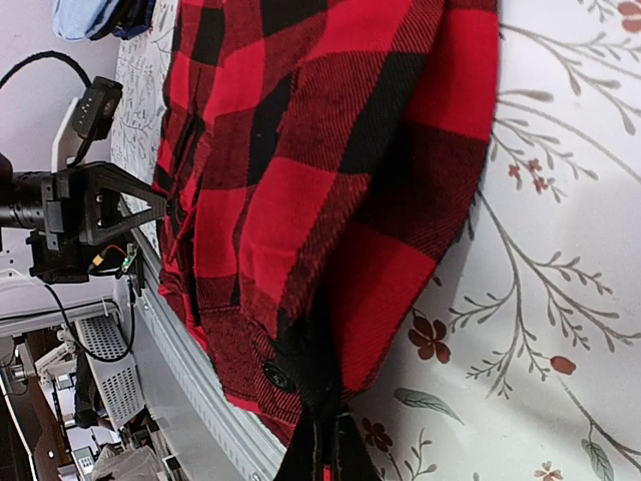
1. Has the spot at (540,283) got more than 4.5 centimetres of space between it and the camera?
(A) Yes
(B) No
A
2. What is the distance between the camera and the spot at (564,160)?
(A) 3.4 centimetres
(B) 7.4 centimetres
B
3. Length of the straight line joining the spot at (118,135) and the spot at (540,283)?
(A) 57.4 centimetres
(B) 34.3 centimetres
A
4. I need to know which of the spot at (503,420) and the spot at (116,42) is farther from the camera.
(A) the spot at (116,42)
(B) the spot at (503,420)
A
5. Judging by depth only, is the spot at (118,135) nearer to the viewer than the spot at (461,216)?
(A) No
(B) Yes
A
6. Guess how far the spot at (52,46) is from the lens.
(A) 9.4 centimetres
(B) 40.4 centimetres
(C) 4.5 centimetres
(D) 19.5 centimetres
B
